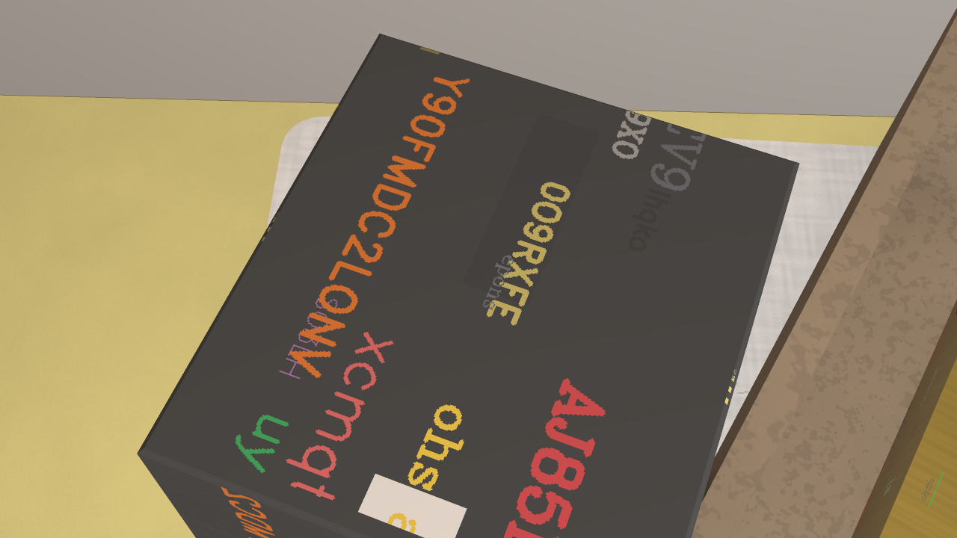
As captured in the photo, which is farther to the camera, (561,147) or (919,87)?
(919,87)

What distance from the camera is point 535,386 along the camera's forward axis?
0.478 ft

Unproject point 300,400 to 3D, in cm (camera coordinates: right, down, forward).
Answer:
(-2.4, 1.7, 14.4)

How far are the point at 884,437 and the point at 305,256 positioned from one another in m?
0.268

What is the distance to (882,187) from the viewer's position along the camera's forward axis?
0.270 metres

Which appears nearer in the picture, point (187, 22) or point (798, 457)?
point (798, 457)

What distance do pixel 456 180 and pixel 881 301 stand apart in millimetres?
270

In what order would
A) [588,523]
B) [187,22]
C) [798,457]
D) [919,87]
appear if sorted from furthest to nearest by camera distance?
[187,22], [798,457], [919,87], [588,523]

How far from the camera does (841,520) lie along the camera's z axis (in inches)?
13.67

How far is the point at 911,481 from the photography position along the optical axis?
31.4cm

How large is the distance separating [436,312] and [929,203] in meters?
0.314

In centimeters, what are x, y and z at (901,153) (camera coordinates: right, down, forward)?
(10.7, -2.9, 27.6)

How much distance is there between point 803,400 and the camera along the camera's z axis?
368 mm

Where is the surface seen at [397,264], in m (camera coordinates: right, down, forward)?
(-0.012, -0.001, 0.155)

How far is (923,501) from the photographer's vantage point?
311 millimetres

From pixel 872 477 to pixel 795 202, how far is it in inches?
4.32

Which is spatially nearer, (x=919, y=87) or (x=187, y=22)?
(x=919, y=87)

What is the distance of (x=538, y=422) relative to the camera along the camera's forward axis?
0.143m

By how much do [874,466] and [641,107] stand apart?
46.9 centimetres

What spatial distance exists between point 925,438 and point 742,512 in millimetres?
121

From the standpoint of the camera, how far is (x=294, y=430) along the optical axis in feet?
0.466

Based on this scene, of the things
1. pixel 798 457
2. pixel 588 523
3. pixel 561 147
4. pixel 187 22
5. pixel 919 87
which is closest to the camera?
pixel 588 523

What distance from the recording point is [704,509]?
22.8 cm
